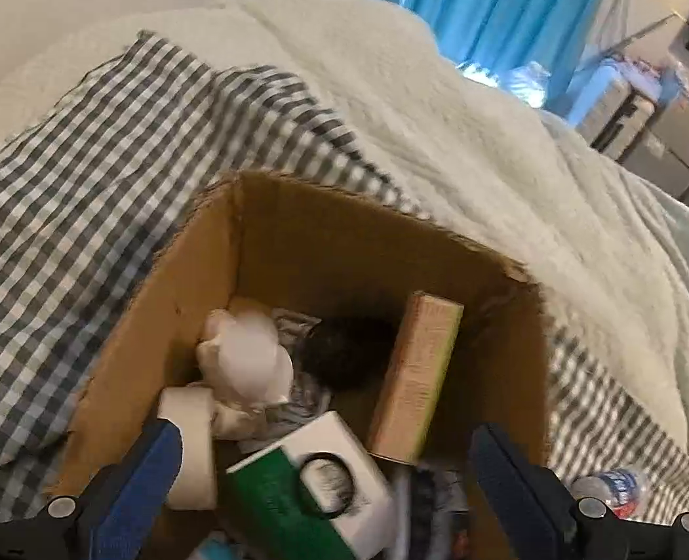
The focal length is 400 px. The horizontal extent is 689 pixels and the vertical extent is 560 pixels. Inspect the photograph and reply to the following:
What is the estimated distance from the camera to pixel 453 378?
11.44 inches

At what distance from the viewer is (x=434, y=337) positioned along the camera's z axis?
241 millimetres

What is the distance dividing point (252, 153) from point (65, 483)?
0.289 metres

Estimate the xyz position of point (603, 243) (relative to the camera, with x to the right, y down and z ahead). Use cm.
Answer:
(37.9, -5.9, 50.1)

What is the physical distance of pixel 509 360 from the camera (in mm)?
234

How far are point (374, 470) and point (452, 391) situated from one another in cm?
10.1

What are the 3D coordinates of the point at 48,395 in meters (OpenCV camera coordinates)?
(-0.180, 0.067, 0.189)

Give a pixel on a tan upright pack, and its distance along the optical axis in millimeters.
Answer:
[417,378], 233 millimeters

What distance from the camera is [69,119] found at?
0.888 ft

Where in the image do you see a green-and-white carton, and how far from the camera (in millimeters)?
(305, 512), 192 millimeters

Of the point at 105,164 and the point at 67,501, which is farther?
the point at 105,164

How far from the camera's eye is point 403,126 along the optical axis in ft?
1.507

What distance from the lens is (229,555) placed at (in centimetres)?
19.0

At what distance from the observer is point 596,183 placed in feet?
1.865

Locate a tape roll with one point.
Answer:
(191,450)

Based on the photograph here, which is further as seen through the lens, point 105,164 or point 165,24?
point 165,24

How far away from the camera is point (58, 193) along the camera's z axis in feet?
0.814

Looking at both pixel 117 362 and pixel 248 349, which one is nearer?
pixel 117 362

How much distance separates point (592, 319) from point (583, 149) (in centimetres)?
38.9

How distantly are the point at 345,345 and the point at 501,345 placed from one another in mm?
114

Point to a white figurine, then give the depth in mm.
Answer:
(246, 355), 238 mm

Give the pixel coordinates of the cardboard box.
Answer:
(210, 286)
